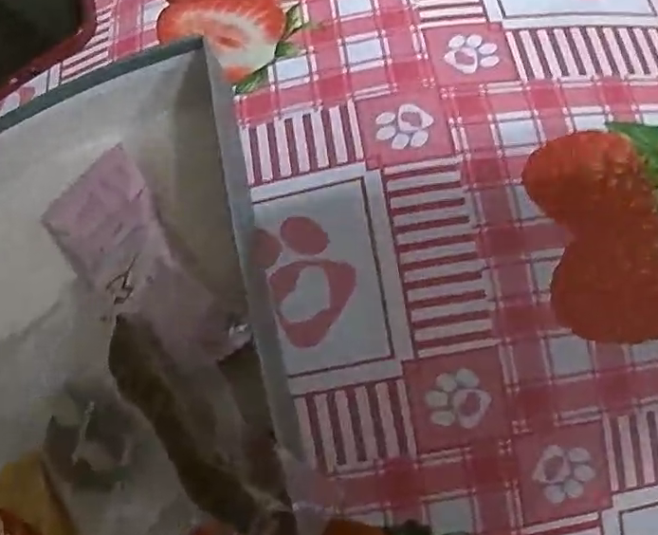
The z-distance from the camera to pixel [183, 40] is 7.5 inches.
The estimated depth of pixel [188, 115] from the camera is 8.6 inches.
The estimated depth of pixel [60, 376] from the camera is 7.9 inches.
In this image, the depth of pixel [6, 87] is roughly 9.7 inches.
